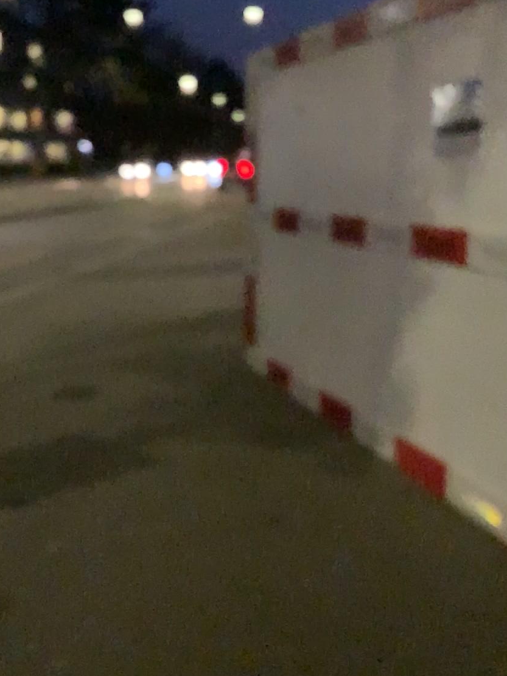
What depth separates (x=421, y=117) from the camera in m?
4.19

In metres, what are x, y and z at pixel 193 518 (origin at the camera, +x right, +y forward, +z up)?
(-0.24, 3.94, -0.71)

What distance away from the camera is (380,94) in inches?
180

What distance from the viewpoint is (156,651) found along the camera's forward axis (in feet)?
9.46

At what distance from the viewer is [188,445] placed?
494 centimetres

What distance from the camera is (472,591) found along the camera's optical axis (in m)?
3.26

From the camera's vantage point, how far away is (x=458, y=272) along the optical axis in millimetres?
3972

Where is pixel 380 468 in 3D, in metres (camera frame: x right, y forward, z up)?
(0.58, 4.64, -0.60)

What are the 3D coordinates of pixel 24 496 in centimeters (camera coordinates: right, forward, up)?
(-96, 419, -66)

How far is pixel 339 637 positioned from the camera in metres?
2.96

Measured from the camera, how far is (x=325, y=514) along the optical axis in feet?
13.1

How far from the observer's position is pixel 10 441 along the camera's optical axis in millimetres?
4972
